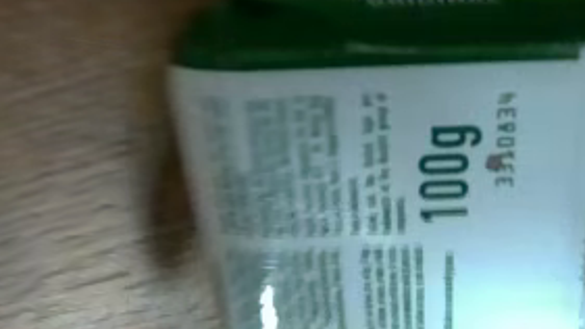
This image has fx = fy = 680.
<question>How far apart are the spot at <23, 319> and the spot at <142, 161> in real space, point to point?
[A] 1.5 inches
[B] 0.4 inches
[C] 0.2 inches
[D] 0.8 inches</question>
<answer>[A]</answer>
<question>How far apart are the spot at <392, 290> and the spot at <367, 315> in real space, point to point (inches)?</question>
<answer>0.2 inches</answer>
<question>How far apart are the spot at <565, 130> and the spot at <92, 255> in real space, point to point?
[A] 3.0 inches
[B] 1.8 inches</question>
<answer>[A]</answer>
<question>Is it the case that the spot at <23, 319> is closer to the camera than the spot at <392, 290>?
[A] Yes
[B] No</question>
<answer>[B]</answer>
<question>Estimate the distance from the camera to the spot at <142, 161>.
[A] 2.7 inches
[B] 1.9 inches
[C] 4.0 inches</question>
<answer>[C]</answer>
